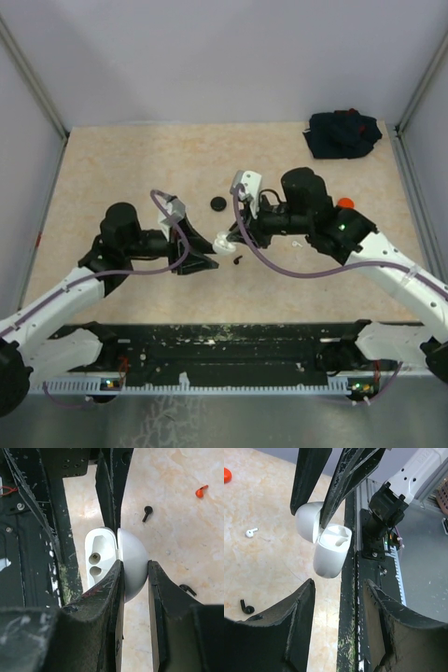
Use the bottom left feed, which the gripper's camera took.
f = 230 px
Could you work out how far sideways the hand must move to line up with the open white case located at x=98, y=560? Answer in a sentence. My estimate is 2.7 cm left.
